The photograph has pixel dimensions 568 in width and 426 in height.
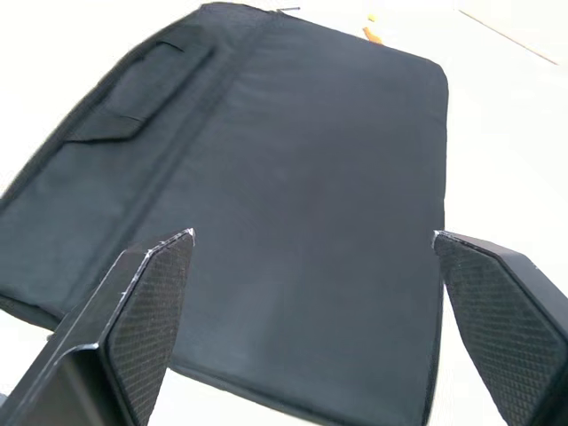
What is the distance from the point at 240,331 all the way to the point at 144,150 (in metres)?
0.159

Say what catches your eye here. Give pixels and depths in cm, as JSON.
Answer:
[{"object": "bag", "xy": [285, 194], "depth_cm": 25.2}]

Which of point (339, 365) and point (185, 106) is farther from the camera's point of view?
point (185, 106)

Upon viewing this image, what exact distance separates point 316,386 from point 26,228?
199mm

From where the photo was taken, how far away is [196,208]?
0.239 m

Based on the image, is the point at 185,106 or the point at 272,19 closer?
the point at 185,106

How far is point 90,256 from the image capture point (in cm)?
20.9

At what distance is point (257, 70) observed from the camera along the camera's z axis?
34.7 centimetres

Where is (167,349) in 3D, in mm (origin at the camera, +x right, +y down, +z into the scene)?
(-27, 32, 81)

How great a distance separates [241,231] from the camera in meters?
0.230

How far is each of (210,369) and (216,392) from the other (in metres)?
0.011

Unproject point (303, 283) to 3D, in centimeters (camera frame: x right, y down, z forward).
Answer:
(1.2, 4.3, 21.1)

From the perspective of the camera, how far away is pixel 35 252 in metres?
0.207

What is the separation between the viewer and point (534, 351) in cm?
6.3

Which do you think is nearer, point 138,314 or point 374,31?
point 138,314

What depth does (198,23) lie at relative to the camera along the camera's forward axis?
366mm

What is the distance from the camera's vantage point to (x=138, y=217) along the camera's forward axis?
0.753ft

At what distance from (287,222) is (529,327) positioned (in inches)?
7.06
